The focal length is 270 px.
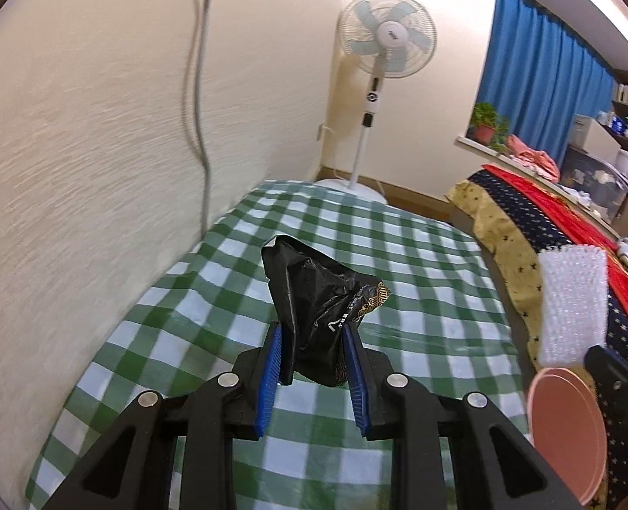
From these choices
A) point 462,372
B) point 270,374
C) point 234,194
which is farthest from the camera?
point 234,194

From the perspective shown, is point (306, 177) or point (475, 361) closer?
point (475, 361)

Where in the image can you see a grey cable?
(196, 87)

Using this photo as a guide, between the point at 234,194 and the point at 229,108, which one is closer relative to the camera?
the point at 229,108

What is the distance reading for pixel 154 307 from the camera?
23.4 cm

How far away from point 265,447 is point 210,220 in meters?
0.321

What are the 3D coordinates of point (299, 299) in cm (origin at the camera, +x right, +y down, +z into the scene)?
(-0.7, 2.1, 12.4)

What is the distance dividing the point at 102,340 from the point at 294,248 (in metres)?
0.225

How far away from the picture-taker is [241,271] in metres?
0.314

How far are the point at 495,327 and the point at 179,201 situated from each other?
447 millimetres

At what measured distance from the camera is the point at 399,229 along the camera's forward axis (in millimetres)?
490

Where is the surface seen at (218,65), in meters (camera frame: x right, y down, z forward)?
(-0.119, -0.240, 0.261)

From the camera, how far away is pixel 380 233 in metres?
0.473

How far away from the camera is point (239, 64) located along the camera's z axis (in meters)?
0.307

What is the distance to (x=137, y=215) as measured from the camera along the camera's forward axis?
223mm

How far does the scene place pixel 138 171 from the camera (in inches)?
8.12

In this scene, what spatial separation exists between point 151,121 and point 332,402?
1.010ft

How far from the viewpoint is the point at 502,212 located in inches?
27.93
